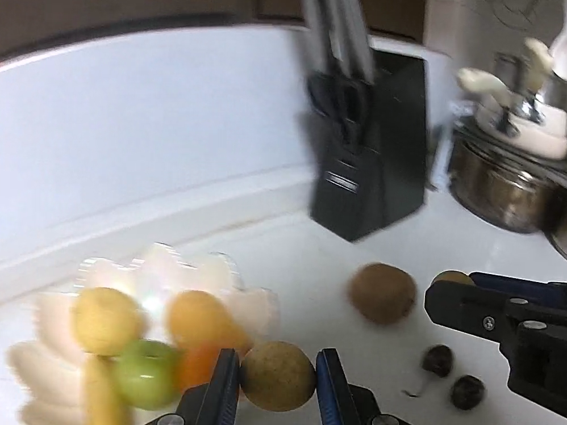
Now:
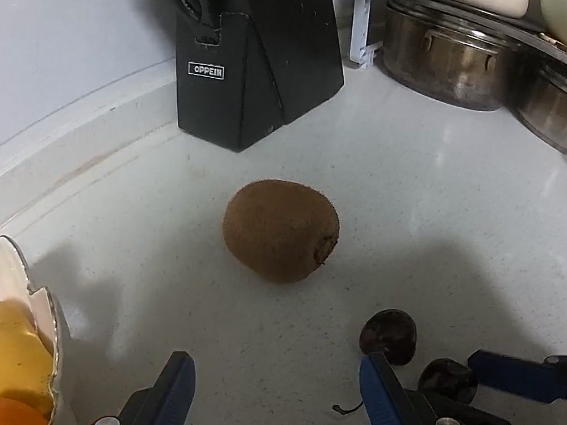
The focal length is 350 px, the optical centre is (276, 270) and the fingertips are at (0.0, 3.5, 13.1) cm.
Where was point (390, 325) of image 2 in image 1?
[440, 353]
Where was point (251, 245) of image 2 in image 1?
[366, 298]
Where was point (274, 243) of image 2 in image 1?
[380, 298]
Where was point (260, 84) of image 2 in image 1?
[374, 199]
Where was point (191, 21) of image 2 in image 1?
[340, 146]
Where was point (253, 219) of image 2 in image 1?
[369, 283]
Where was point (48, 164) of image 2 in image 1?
[213, 215]
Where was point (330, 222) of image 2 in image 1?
[413, 292]
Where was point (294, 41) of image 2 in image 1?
[400, 173]
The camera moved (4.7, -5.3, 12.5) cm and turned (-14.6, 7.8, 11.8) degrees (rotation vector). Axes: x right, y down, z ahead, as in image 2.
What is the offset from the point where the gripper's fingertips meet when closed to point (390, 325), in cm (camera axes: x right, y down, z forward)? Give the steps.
In image 1: (440, 353)
Lens distortion: large, but it mostly cancels out here
Corrected for the turn = (440, 353) rotated by (14.6, -7.8, -11.8) degrees = (387, 233)
Disparity in y = 233 - 325 = -92 px
Pixels from centre = 233 - 270 = -37 px
Depth = (focal length * move down - pixels from centre * move ahead) / disparity = (350 * (-5.3) - (-37) * 12.5) / (-92) = (-1855 - (-462.5)) / (-92) = -1392.5 / (-92) = 15.1 cm
Right of the camera: about 5.2 cm
Down from the camera: about 2.5 cm
Offset = (right, down, depth) - fingertips = (5.2, 2.5, 15.1) - (0.0, 3.5, 13.1) = (5.2, -1.0, 2.0) cm
Between the fingers? no
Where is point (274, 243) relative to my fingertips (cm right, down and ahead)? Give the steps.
In image 1: (380, 298)
Lens distortion: too large to triangulate
Estimated depth: about 16.7 cm
Right of the camera = (x - centre x) * depth / focal length = (274 - 276) * 16.7 / 350 = -0.1 cm
Down from the camera = (y - centre y) * depth / focal length = (243 - 270) * 16.7 / 350 = -1.3 cm
Offset = (right, down, depth) - fingertips = (-0.1, -1.3, 16.7) - (0.0, 3.5, 13.1) = (-0.1, -4.8, 3.6) cm
Between the fingers? no
